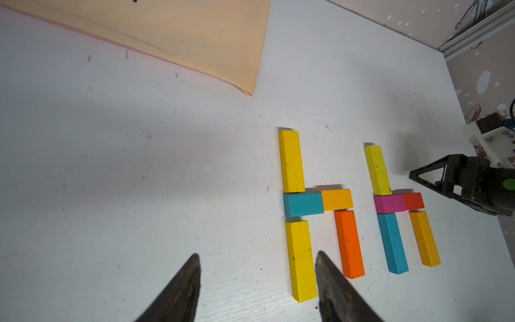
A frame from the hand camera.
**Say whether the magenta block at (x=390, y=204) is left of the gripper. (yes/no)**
No

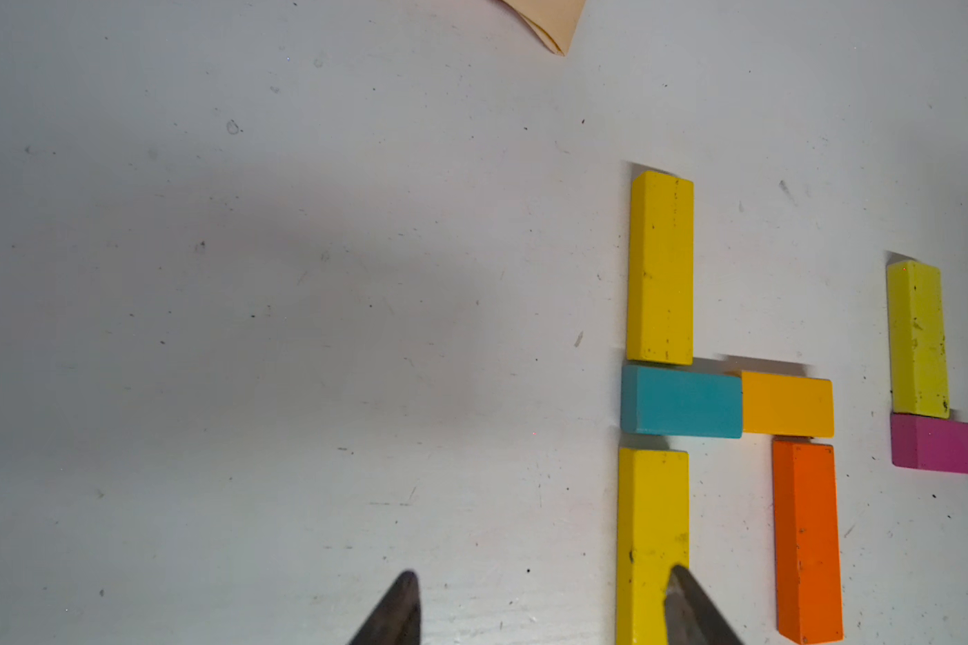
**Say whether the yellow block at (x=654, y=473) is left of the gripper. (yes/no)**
No

